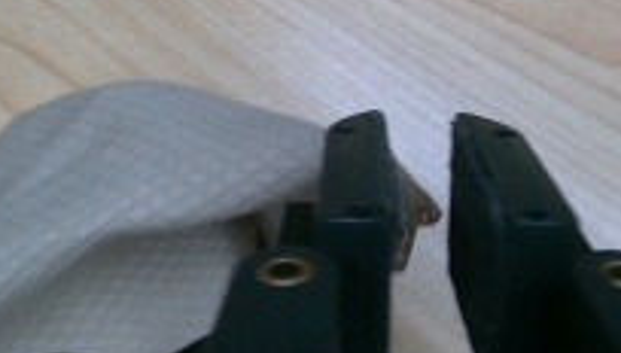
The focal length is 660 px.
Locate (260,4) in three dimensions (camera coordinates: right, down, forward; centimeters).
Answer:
(-1.3, -4.6, 17.8)

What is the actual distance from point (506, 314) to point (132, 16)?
0.458 ft

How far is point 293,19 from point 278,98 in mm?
24

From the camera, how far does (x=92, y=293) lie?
0.12 metres

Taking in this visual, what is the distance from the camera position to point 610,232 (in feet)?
0.47

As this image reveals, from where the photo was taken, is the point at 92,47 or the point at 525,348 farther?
the point at 92,47

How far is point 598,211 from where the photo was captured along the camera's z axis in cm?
14.6

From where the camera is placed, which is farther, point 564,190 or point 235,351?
point 564,190

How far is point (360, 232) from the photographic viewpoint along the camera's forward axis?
0.247 feet

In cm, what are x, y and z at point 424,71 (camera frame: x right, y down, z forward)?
(2.9, -2.7, 16.5)

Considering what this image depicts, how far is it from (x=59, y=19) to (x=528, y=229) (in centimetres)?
15.0

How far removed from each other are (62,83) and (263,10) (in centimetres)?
5.5

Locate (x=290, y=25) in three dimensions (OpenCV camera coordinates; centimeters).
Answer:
(-0.5, -4.0, 17.4)

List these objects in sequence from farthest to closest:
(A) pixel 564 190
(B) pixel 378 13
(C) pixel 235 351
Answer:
(B) pixel 378 13
(A) pixel 564 190
(C) pixel 235 351

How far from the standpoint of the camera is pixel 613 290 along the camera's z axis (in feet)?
0.22

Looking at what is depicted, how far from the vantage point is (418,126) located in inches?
6.26

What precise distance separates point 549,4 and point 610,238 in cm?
6.5

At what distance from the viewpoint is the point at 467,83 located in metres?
0.16

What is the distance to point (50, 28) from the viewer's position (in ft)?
0.60

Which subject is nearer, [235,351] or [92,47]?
[235,351]

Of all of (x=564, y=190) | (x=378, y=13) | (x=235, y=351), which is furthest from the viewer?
(x=378, y=13)

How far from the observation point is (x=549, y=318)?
2.94 inches

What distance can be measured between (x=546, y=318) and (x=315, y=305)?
0.093 ft
